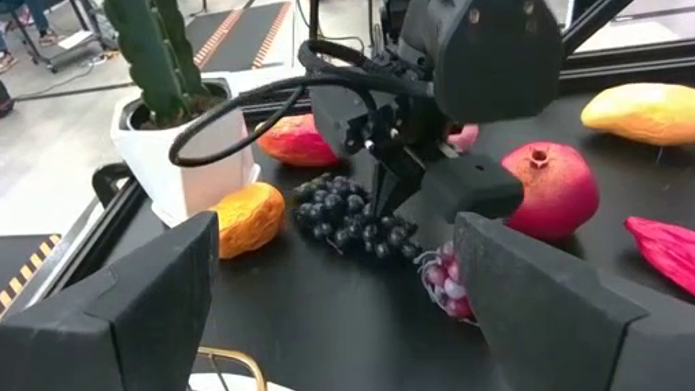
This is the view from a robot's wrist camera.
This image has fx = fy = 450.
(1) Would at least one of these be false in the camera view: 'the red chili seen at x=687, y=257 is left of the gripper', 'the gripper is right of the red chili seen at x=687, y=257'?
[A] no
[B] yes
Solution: B
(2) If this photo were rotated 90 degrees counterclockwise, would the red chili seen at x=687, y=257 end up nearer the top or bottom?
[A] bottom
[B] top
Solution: B
